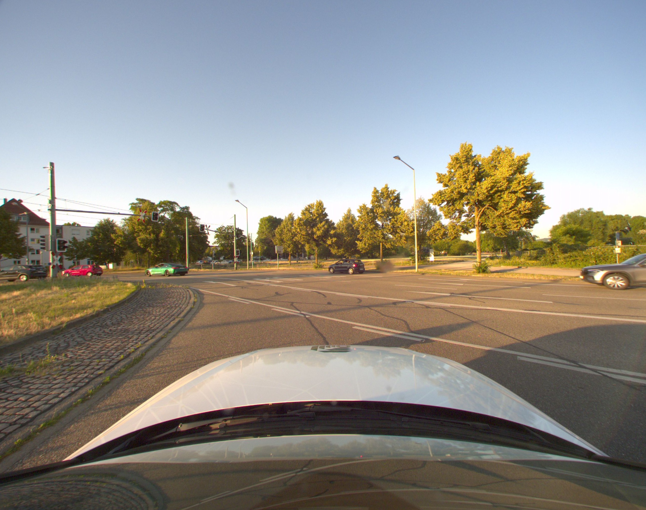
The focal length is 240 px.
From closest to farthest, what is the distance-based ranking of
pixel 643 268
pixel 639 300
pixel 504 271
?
pixel 639 300 < pixel 643 268 < pixel 504 271

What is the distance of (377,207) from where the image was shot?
84.6 ft

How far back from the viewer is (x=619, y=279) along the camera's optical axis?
34.8 ft

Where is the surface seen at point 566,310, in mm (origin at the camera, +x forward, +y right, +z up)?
(6606, 6540, -1539)

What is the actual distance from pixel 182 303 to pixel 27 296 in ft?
22.3

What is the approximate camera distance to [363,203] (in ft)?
82.3

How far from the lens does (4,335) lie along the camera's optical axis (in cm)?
436

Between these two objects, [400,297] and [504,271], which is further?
[504,271]

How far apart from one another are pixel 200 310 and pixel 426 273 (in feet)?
59.0

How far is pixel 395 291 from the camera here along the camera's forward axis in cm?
1044

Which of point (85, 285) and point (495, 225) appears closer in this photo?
point (85, 285)

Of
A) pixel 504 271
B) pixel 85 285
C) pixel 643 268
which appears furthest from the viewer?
pixel 504 271

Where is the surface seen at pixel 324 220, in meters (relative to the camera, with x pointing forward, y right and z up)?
(34.10, -0.37, 4.67)

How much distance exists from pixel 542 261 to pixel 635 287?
1755 cm

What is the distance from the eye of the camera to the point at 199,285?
585 inches

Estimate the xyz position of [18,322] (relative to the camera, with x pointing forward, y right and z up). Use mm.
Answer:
(5363, -6858, -1508)

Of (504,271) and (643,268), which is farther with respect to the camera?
(504,271)

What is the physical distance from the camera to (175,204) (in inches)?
1920

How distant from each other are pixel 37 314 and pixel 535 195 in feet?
84.5

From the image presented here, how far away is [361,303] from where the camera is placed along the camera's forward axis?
7.86m

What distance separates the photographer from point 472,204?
64.2ft

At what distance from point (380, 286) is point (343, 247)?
2653 cm

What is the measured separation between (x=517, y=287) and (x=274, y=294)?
11591mm
